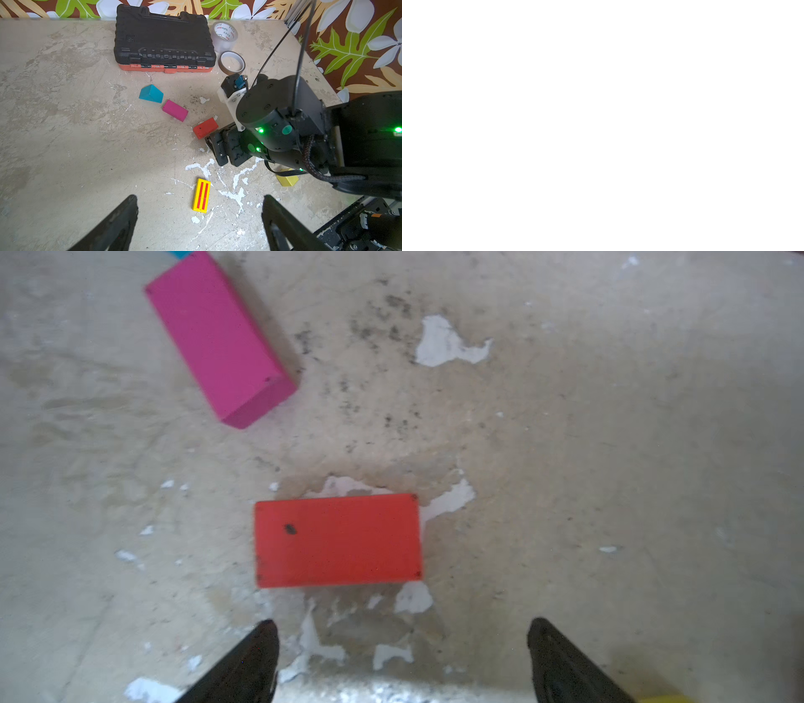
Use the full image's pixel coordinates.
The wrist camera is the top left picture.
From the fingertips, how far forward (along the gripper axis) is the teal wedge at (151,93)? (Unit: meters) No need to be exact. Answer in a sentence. In the pointing direction, the distance still to close between the jaws and the teal wedge at (151,93) is 0.28 m.
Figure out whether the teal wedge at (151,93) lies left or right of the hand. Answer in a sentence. The teal wedge at (151,93) lies to the gripper's left.
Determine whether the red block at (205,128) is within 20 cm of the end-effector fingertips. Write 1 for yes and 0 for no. 0
